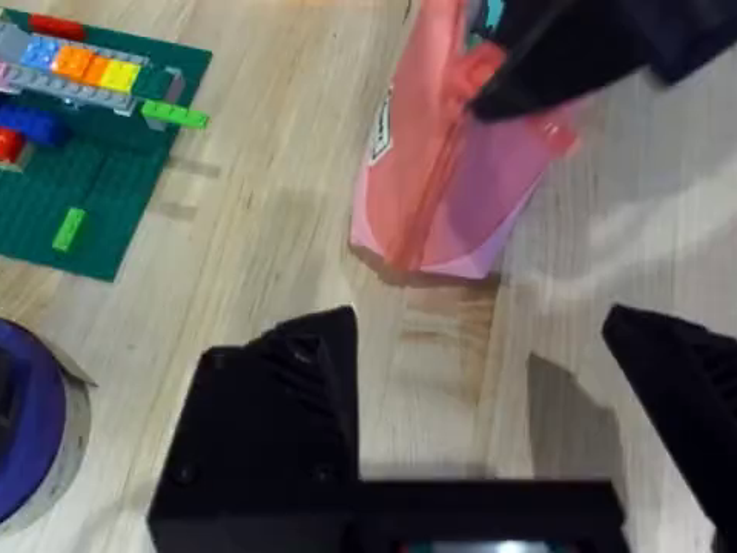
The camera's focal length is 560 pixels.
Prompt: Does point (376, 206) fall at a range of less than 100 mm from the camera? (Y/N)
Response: N.

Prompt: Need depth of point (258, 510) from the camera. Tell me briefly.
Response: Estimated at 111 mm.

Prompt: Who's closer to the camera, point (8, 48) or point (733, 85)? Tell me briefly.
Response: Going with point (8, 48).

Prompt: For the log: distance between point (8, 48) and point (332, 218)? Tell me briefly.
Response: Close to 180 mm.

